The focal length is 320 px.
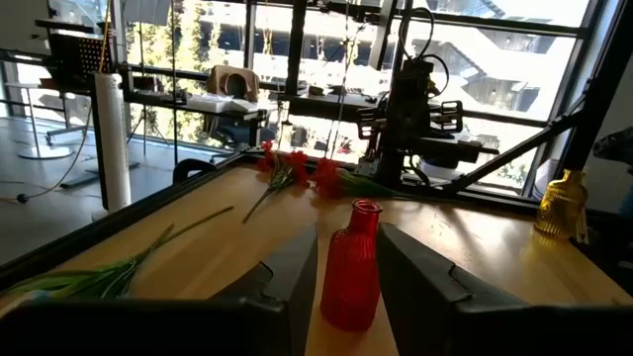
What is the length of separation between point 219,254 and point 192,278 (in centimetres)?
5.4

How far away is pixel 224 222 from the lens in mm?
501

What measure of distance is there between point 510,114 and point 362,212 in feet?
11.190

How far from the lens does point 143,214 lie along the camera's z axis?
1.572ft

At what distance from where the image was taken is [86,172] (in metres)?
2.789

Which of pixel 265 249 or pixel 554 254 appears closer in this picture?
pixel 265 249

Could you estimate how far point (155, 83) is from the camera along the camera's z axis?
7.905ft

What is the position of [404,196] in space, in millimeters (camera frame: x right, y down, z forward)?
(192, 34, 730)

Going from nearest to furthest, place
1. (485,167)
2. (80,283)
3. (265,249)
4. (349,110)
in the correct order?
(80,283) < (265,249) < (485,167) < (349,110)

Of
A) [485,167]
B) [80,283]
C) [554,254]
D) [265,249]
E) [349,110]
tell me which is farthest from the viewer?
[349,110]

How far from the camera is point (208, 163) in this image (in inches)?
26.35

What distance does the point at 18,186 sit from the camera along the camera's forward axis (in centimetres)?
240.2

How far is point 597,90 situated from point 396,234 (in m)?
0.754

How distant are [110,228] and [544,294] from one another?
23.47 inches

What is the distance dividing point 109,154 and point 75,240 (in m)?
2.063

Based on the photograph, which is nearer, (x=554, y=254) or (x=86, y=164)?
(x=554, y=254)

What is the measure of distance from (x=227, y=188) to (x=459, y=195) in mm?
524

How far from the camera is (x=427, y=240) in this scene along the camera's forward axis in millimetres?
543

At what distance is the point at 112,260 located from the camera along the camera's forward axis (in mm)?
371

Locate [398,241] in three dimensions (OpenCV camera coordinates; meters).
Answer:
(0.023, 0.018, 0.095)

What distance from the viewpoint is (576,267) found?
52.6 centimetres

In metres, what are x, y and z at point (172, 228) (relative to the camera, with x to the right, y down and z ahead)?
(-0.211, 0.068, 0.457)

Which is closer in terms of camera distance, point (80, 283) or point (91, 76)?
point (80, 283)
